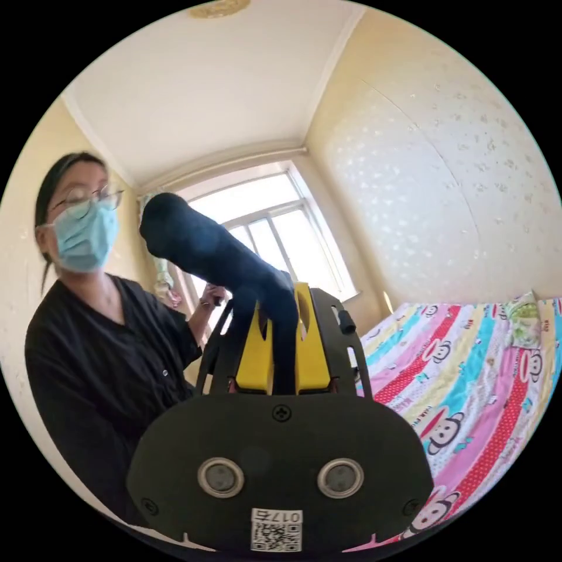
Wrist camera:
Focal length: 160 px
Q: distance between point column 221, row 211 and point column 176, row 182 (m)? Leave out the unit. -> 0.52
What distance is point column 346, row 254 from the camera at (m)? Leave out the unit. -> 1.33
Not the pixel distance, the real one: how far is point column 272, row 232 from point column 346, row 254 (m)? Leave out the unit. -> 0.68
